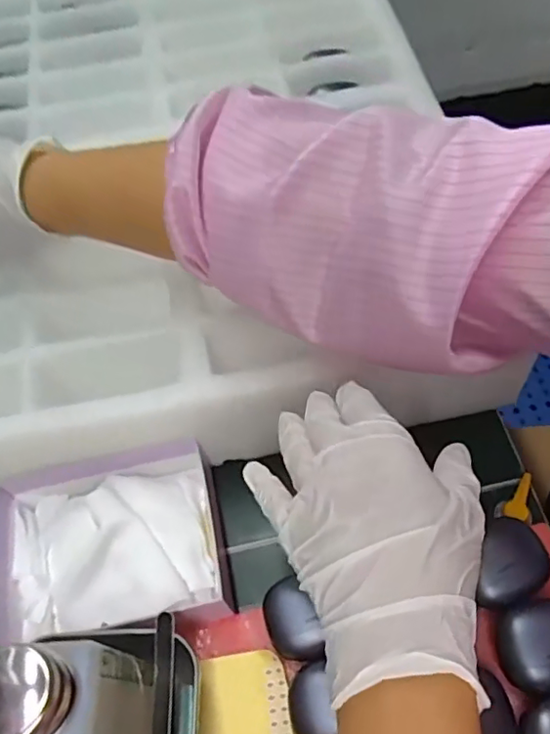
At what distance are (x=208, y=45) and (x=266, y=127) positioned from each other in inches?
13.94

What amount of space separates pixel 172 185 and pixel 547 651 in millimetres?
312

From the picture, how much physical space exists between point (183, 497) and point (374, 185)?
8.83 inches

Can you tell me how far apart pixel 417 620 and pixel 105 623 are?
20.4cm

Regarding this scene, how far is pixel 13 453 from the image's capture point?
1.194 feet

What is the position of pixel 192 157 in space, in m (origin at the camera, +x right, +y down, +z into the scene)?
(-0.037, -0.095, 0.312)

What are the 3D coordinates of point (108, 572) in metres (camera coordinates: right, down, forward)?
(-0.099, 0.125, 0.338)

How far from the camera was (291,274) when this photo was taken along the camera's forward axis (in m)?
0.308

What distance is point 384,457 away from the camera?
0.239m

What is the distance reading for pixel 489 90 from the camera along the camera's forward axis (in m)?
1.189

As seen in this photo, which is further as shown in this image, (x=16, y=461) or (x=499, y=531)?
(x=16, y=461)

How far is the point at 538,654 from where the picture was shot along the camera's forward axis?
281 mm

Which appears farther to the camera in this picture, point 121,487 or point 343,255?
point 121,487

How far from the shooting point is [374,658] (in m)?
0.180

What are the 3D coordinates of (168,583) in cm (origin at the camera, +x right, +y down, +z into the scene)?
(-6.4, 13.2, 33.4)

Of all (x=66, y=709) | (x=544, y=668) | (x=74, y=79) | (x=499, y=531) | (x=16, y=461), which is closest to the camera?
(x=66, y=709)

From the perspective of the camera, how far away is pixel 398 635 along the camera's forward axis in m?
0.184

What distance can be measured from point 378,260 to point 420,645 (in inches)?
6.58

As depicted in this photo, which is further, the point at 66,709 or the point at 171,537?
the point at 171,537

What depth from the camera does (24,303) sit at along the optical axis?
425mm

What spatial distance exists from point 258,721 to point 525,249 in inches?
10.78

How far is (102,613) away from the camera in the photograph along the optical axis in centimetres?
32.2

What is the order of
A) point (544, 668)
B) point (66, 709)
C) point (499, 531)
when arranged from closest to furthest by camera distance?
point (66, 709)
point (544, 668)
point (499, 531)
